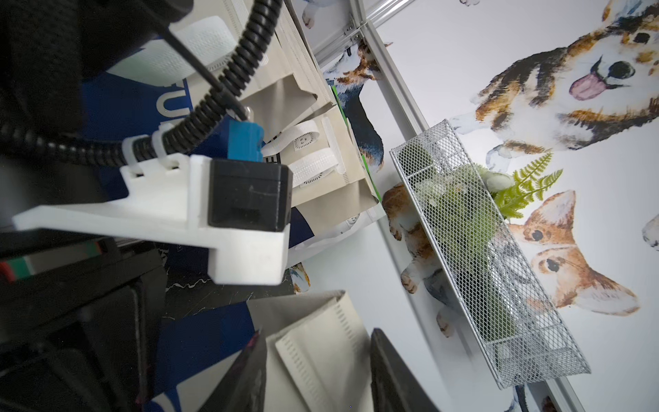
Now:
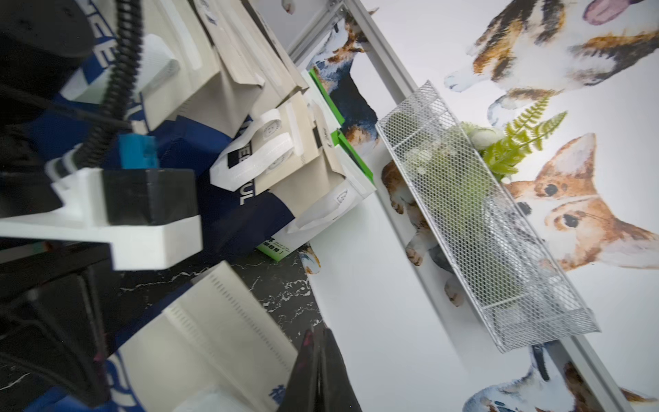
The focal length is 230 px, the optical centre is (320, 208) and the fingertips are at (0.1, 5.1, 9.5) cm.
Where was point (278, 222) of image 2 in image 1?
[295, 238]
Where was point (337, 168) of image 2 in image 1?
[373, 192]
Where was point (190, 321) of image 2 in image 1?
[302, 360]
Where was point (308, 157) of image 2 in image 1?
[352, 177]
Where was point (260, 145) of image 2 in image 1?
[295, 155]
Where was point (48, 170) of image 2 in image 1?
[126, 150]
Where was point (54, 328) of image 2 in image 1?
[100, 358]
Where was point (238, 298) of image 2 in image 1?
[355, 332]
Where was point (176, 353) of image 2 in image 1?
[279, 398]
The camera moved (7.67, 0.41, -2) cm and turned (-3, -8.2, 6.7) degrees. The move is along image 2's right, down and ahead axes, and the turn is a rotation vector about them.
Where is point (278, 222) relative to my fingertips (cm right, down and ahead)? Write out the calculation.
Same point in image 1: (295, 238)
Lens distortion: small
With the camera's turn undone = (295, 238) rotated by (3, 8.2, -6.7) degrees = (331, 226)
Shift in x = 331 - 278 = 53 px
Pixels from centre = 331 - 320 = 11 px
Depth = (focal length * move right - pixels from centre * move ahead) / shift = (230 * 7.67 - 11 * (-2)) / 53 = (1764.1 - (-22)) / 53 = 1786.1 / 53 = 33.7 cm
Right of the camera ≈ -6.1 cm
Down from the camera ≈ 1.8 cm
Offset = (right, down, depth) - fingertips = (-6.1, 1.8, 33.7) - (0.1, 5.1, 9.5) = (-6.2, -3.3, 24.2) cm
Between the fingers? no
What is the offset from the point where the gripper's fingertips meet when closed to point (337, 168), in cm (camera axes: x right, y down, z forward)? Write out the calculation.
Same point in image 1: (373, 192)
Lens distortion: small
With the camera's turn undone = (373, 192) rotated by (3, 8.2, -6.7) degrees = (406, 170)
Shift in x = 406 - 337 = 69 px
Pixels from centre = 406 - 320 = 86 px
Depth = (focal length * move right - pixels from centre * move ahead) / shift = (230 * 7.67 - 86 * (-2)) / 69 = (1764.1 - (-172)) / 69 = 1936.1 / 69 = 28.1 cm
Right of the camera ≈ 2.1 cm
Down from the camera ≈ -4.5 cm
Offset = (right, down, depth) - fingertips = (2.1, -4.5, 28.1) - (0.1, 5.1, 9.5) = (2.0, -9.6, 18.6) cm
Between the fingers? no
